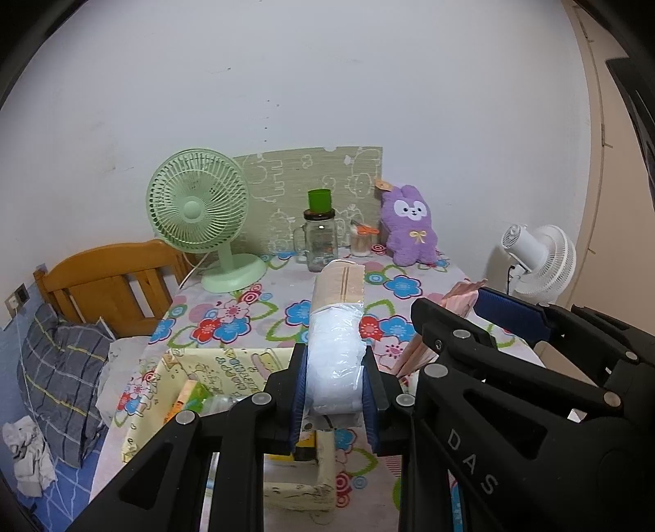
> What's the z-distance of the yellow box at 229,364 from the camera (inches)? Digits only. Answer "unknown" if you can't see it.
10.3
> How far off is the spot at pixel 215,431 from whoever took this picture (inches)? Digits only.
2.6
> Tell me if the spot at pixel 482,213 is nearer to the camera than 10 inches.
No
